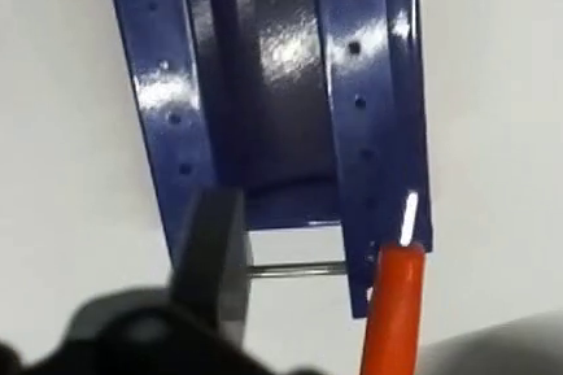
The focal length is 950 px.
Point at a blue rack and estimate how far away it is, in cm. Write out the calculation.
Location: (262, 26)
Edges: (130, 81), (422, 56)
Apparent size = √((422 - 130)² + (81 - 56)²) = 293 px
Physical size ≈ 11.8 cm
Distance = focal length × physical size / apparent size = 950 × 11.8 / 293 = 38.3 cm
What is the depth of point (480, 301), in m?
0.498
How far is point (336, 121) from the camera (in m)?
0.389
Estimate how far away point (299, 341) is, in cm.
50.1
